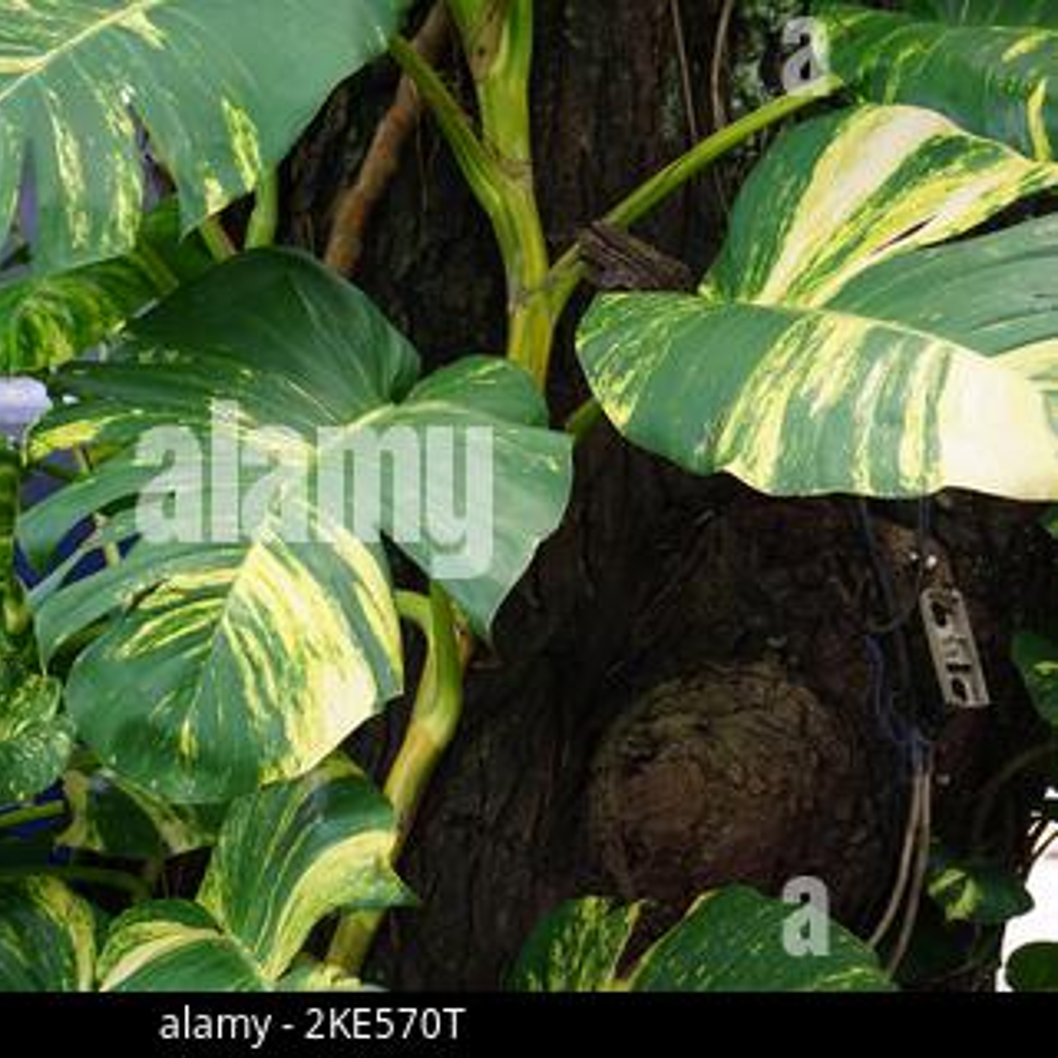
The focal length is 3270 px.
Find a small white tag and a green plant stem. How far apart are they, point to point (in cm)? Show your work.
Small white tag: at (953, 649), depth ≈ 236.8 cm
Green plant stem: at (414, 752), depth ≈ 220.7 cm
Offset in the image plane ≈ 40.0 cm
Depth offset = 236.8 - 220.7 = 16.1 cm
Distance = √(offset in the image plane² + depth offset²) = √(40.0² + 16.1²) = 43.1 cm
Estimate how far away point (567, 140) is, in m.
2.37
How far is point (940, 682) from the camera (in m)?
2.41
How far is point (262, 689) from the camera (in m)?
1.85
